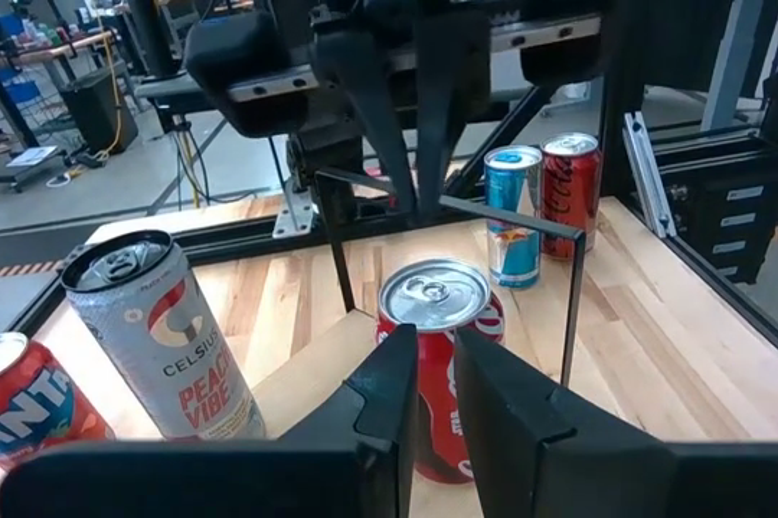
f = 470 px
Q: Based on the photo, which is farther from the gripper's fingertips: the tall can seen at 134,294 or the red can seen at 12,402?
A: red can
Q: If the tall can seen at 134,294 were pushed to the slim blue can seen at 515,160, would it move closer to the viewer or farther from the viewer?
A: farther
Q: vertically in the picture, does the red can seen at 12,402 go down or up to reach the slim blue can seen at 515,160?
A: up
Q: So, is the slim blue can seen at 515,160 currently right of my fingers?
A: yes
